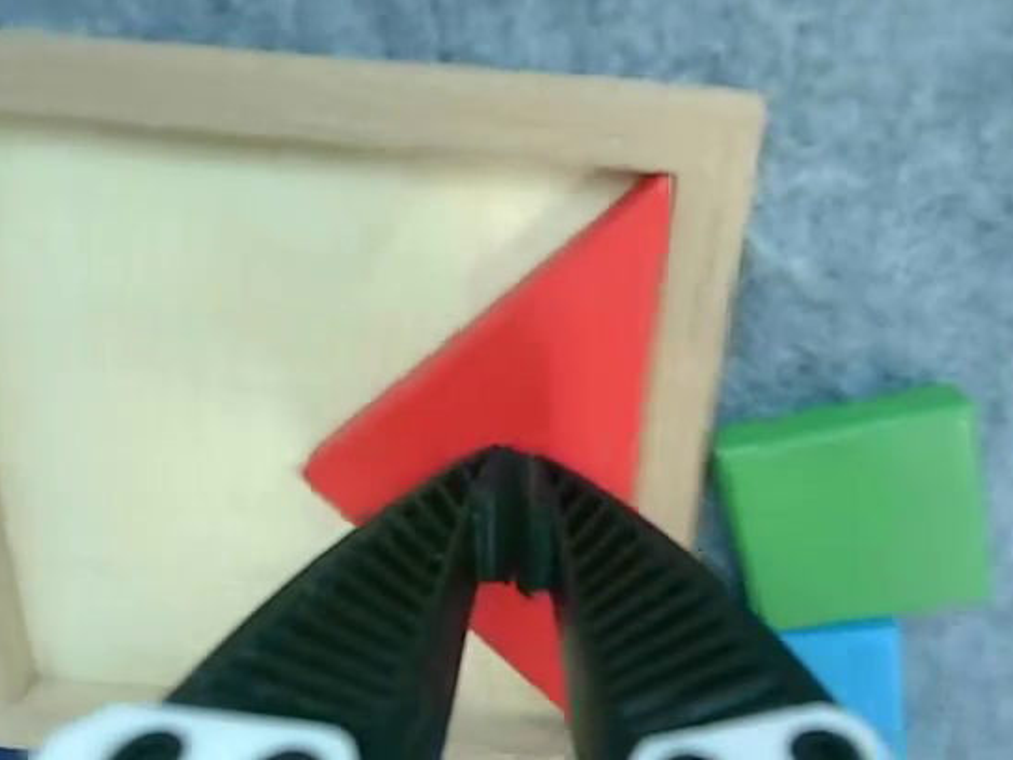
Query: Which lateral direction should the square wooden tray at (x=146, y=190) be displaced in so that it is horizontally centred in the frame, the camera remaining stationary?
Result: right
Query: Pretend the robot grabs the square wooden tray at (x=146, y=190) and brings it to the red triangle at (x=542, y=377). Does the gripper carry it left or right in the frame?
Result: right
Query: Compared with the green square at (x=853, y=500), is the red triangle at (x=542, y=377) down or up in the picture?
Result: up
Query: For the square wooden tray at (x=146, y=190), the stationary target, which direction must the green square at (x=853, y=500) be moved horizontally in the image?
Result: left
Query: Which way, up or down in the image, would the square wooden tray at (x=146, y=190) have to slide to end up at the red triangle at (x=542, y=377)?
Result: down
